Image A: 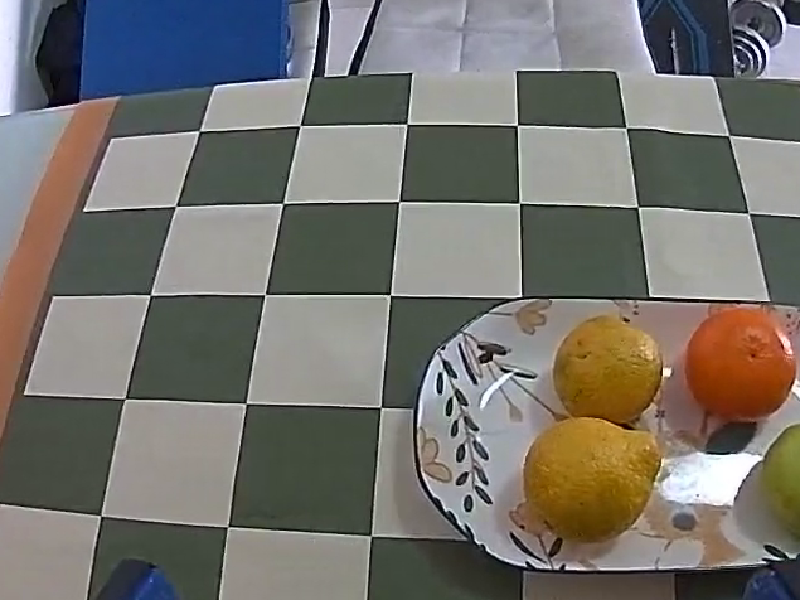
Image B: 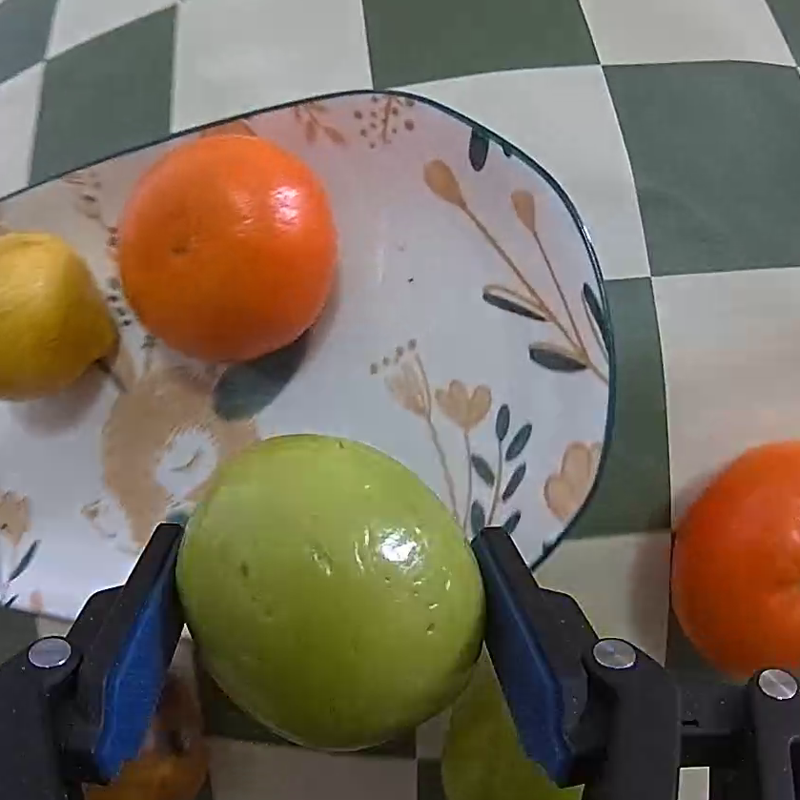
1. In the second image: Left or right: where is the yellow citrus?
Left
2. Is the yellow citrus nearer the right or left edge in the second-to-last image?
Right
